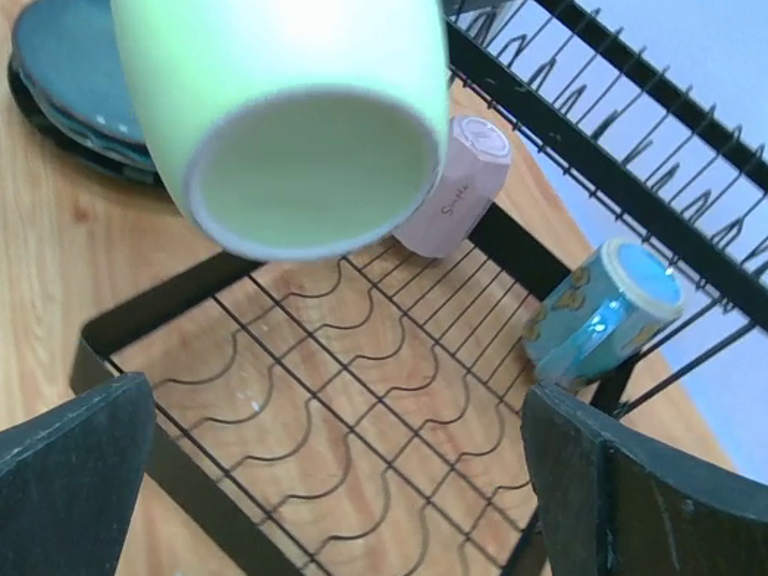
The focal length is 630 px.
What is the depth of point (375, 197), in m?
0.151
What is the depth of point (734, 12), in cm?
64.5
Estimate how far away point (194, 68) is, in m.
0.123
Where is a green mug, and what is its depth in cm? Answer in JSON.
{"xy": [287, 59], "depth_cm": 11.8}
